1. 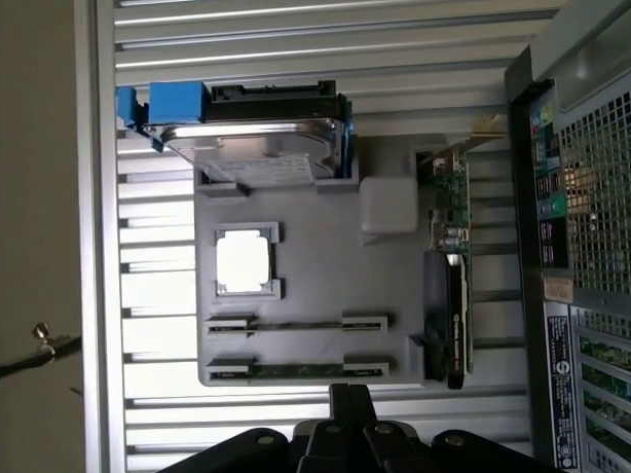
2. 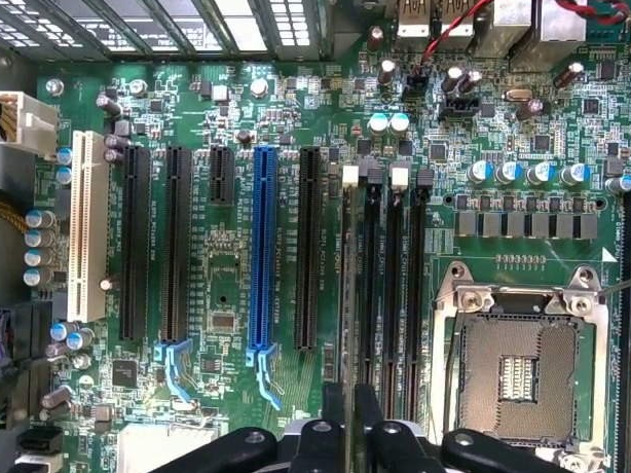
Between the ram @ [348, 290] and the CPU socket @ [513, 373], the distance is 3.3 inches.
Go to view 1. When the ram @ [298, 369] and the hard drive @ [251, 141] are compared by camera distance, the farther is the ram.
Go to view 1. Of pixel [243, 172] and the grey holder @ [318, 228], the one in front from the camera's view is pixel [243, 172].
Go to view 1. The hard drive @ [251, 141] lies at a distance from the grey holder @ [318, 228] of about 5.5 inches.
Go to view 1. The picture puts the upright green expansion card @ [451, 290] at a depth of 10.3 inches.
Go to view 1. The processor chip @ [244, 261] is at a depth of 13.0 inches.
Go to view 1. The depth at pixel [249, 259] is 13.0 inches.
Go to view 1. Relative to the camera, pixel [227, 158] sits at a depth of 9.6 inches.
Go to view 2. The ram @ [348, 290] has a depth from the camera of 7.3 inches.
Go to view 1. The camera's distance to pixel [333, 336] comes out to 13.2 inches.
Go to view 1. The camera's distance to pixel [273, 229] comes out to 13.2 inches.
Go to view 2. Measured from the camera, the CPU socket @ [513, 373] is 7.1 inches away.
